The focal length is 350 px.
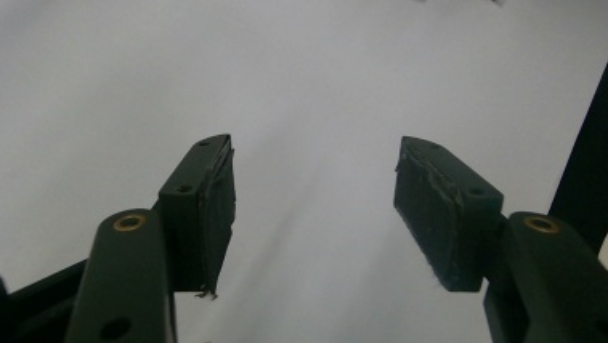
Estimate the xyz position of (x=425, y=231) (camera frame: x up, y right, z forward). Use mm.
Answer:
(-16, 32, 93)

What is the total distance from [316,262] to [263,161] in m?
0.058

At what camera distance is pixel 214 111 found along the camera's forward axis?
188 millimetres

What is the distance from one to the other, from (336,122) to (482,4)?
14.4 cm

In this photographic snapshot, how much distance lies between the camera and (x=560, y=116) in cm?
22.2

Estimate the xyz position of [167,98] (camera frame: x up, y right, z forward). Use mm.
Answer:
(40, -74, 187)

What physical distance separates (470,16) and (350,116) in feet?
0.391

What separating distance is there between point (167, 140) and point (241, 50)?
0.069 m

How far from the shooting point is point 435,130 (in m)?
0.206

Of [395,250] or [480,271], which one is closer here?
[480,271]

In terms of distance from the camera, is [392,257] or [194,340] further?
[392,257]

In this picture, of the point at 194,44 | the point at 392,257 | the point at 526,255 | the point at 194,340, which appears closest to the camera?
the point at 526,255

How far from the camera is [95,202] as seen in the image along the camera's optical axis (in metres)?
0.165

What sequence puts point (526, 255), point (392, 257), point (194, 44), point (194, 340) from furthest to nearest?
point (194, 44)
point (392, 257)
point (194, 340)
point (526, 255)

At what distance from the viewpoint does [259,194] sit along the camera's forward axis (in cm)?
17.8

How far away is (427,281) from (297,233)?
0.230 feet

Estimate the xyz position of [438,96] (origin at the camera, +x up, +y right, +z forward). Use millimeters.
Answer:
(45, 82, 213)

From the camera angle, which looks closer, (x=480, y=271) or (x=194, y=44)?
(x=480, y=271)

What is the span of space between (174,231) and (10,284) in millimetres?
129

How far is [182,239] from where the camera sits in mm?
78

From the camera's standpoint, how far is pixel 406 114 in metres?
0.206

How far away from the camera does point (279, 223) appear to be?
0.175 m

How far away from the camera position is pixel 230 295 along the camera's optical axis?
162 mm
